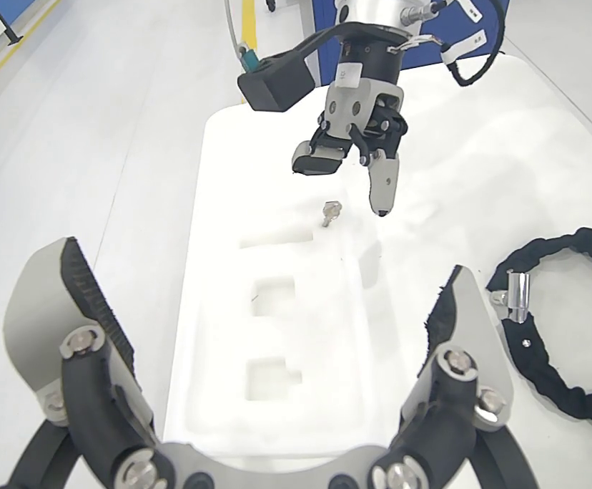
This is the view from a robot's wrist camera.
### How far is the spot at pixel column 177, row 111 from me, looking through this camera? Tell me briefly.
Approximately 187.3 cm.

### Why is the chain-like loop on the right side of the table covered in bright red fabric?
The loop's covering is actually black, not bright red.

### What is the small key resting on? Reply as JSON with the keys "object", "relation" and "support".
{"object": "small key", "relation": "on", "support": "white surface"}

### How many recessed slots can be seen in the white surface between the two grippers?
Three slots

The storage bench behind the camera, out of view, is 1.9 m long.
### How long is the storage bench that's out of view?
The storage bench is 1.9 m long.

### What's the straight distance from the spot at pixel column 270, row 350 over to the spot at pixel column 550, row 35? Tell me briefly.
About 232.4 cm, straight-line.

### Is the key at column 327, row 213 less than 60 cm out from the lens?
yes

